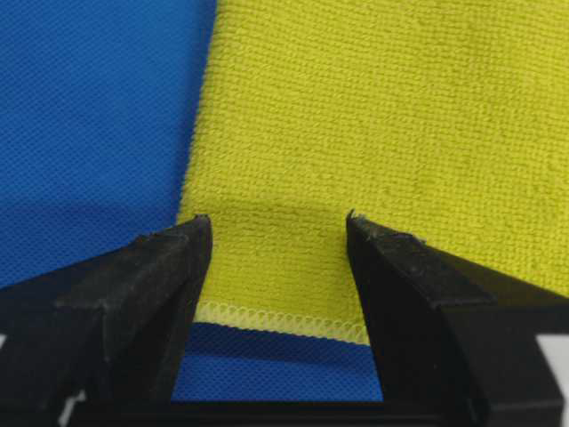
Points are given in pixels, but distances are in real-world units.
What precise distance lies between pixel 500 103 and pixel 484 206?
0.033 metres

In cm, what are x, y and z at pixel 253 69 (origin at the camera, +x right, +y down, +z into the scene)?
(-0.6, -4.2, 17.0)

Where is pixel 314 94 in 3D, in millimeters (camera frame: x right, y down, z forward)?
(12, -35, 173)

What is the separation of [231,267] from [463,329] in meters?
0.087

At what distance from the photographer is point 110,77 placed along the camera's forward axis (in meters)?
0.174

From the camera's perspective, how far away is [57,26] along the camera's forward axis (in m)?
0.173

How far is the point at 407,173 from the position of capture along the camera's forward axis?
173 millimetres

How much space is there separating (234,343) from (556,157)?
11.7 centimetres

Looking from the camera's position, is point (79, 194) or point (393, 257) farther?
point (79, 194)

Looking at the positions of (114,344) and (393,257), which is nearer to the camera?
(114,344)

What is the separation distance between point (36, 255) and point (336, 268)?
90 millimetres

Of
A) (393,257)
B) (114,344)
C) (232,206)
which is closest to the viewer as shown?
(114,344)

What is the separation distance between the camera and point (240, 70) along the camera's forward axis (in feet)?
0.559

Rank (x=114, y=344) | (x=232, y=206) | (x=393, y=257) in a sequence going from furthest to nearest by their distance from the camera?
(x=232, y=206) → (x=393, y=257) → (x=114, y=344)

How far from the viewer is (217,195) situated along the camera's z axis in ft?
0.545

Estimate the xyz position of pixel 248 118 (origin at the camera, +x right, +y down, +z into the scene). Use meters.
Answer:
(-0.008, -0.027, 0.169)

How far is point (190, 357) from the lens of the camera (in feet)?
0.562

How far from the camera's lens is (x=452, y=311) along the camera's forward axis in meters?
0.092

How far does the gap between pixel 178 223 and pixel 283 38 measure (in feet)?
0.212

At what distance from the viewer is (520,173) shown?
0.577 ft

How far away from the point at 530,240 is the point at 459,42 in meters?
0.066

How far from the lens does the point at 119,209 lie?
0.566 ft

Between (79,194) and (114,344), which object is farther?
(79,194)
